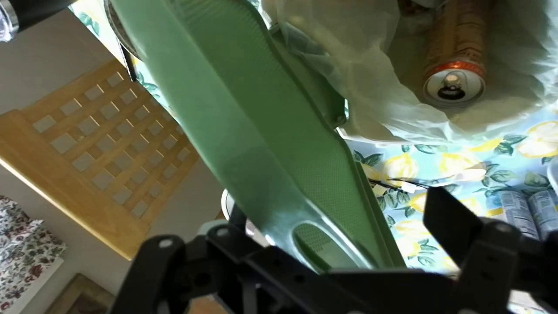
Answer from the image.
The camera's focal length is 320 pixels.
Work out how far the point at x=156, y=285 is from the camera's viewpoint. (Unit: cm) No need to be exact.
About 9 cm.

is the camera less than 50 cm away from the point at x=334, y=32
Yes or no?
Yes.

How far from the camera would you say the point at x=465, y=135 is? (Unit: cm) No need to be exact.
About 30 cm.

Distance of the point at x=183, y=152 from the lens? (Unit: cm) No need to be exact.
About 97 cm.

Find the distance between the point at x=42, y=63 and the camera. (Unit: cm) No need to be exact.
About 111 cm.

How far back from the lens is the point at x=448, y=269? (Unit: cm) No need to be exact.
About 79 cm.

